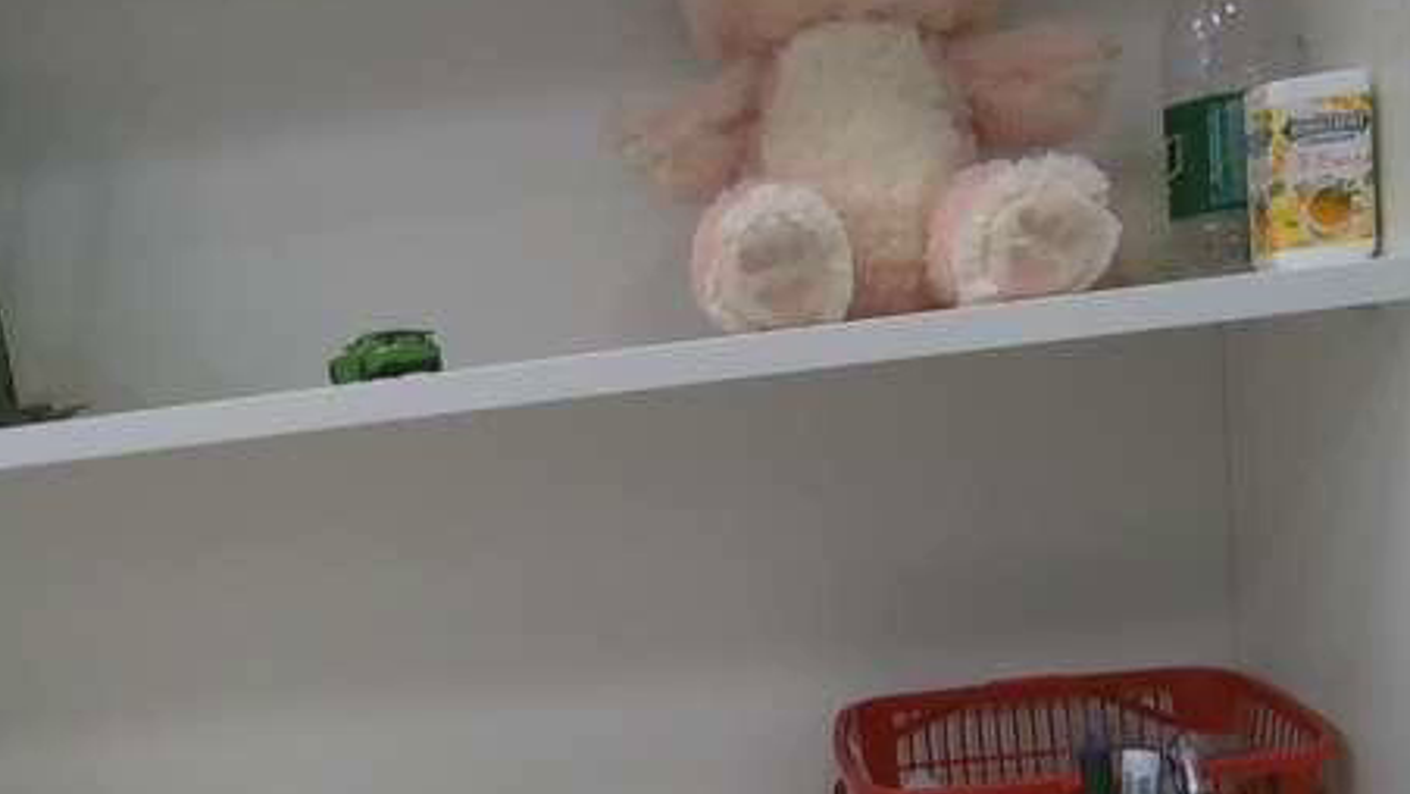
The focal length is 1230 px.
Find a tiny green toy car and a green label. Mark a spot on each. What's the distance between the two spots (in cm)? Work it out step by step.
Tiny green toy car: pixel (392, 354), depth ~ 58.2 cm
Green label: pixel (1205, 129), depth ~ 58.0 cm
Gap in the image plane ~ 40.0 cm
Depth gap = 58.2 - 58.0 = 0.2 cm
Straight-line distance = sqrt(gap in the image plane**2 + depth gap**2) = sqrt(40.0**2 + 0.2**2) = 40.0 cm
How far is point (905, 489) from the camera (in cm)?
76.4
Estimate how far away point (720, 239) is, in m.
0.533
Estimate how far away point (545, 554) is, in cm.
79.1
